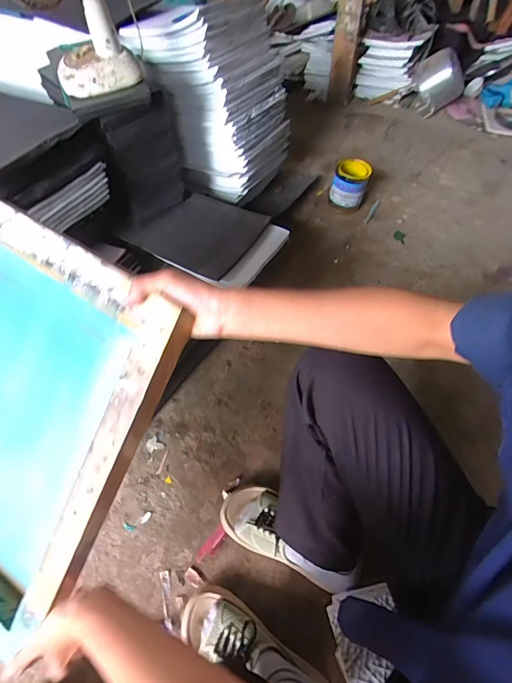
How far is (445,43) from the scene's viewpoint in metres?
1.85

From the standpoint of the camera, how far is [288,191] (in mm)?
1191

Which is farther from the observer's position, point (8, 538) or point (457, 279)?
point (457, 279)

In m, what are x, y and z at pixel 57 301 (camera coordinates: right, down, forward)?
(-0.237, -0.048, 0.444)

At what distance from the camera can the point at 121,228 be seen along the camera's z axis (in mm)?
936

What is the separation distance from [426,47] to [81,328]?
2211mm

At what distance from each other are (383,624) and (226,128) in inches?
41.38

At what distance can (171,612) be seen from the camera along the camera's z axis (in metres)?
0.60

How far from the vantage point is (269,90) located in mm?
1046

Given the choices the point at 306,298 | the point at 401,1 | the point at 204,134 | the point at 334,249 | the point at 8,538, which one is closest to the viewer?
the point at 306,298

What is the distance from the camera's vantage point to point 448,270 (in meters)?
1.09

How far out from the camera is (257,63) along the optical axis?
43.80 inches

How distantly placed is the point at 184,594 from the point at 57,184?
0.80 meters

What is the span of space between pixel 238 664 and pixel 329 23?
87.05 inches

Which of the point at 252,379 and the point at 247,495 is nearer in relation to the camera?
the point at 247,495

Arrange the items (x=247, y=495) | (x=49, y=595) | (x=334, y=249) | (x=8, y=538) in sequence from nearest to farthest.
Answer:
(x=49, y=595) < (x=8, y=538) < (x=247, y=495) < (x=334, y=249)

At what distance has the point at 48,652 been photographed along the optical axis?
0.37m

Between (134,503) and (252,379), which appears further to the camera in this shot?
(252,379)

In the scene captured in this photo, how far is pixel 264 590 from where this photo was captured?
0.62 metres

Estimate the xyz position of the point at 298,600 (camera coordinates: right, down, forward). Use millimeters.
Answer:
(70, 424, 608)

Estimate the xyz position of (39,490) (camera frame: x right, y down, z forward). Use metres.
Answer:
(-0.277, 0.190, 0.475)

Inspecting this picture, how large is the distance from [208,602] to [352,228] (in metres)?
1.05

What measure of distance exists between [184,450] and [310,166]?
1.30 metres
